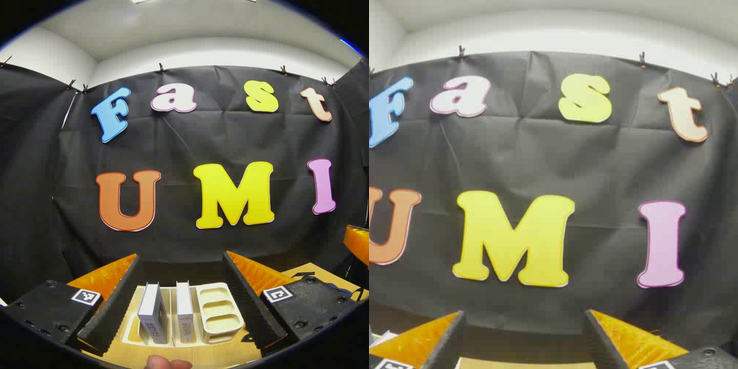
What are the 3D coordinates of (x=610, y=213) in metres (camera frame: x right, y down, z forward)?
(0.169, 0.091, 0.692)

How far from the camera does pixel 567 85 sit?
32.07 inches

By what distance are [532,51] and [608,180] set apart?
69.1cm

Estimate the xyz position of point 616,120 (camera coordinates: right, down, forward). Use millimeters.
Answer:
(212, -247, 770)

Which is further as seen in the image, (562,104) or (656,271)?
(562,104)

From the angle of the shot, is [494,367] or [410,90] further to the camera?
[410,90]

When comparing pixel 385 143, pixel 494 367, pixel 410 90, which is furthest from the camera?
pixel 410 90

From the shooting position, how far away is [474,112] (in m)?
0.794

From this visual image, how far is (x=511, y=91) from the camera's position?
824mm

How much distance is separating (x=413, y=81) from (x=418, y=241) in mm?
766

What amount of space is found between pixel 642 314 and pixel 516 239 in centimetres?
47.6

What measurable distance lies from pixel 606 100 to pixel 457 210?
64.7 centimetres

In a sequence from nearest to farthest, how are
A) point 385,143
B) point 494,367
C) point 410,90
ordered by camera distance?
point 494,367 < point 385,143 < point 410,90

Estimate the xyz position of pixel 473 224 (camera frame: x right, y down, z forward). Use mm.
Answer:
(-241, 133, 694)

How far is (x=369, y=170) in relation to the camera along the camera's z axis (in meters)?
0.683

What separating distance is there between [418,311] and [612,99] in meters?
1.054

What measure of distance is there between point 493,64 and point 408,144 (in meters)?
0.498

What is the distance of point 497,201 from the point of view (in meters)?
0.713

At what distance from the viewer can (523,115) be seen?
31.15 inches

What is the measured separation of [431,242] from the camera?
67.9cm

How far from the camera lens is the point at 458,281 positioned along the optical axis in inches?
25.16

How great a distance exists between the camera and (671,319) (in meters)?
0.606
